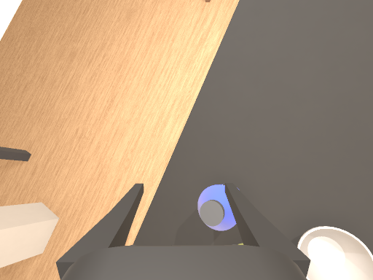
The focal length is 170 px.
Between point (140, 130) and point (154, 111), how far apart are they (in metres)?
0.204

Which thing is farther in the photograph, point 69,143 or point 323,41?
point 69,143

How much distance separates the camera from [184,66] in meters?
1.516

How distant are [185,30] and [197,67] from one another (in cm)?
44.4

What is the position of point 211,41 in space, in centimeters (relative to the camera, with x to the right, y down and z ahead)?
(21.6, -84.1, 148.0)

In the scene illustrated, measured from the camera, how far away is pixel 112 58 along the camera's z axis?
1.855 metres

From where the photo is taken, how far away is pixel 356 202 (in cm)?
30.8

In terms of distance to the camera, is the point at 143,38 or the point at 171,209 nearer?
the point at 171,209

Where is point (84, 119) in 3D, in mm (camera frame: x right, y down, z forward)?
(-1064, -208, 1791)

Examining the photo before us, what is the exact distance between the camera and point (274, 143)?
14.73 inches

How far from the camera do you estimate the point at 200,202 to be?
26.3 centimetres

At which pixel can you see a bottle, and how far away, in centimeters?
(215, 209), 21.5 centimeters

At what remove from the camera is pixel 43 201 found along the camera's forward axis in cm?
173.0

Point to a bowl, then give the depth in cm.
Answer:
(336, 255), 29.9 cm

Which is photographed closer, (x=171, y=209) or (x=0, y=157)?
(x=171, y=209)

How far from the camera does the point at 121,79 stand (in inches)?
68.49

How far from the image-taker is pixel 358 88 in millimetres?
345

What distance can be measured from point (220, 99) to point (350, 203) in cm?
32.8

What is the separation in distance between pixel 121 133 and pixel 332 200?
154.8cm
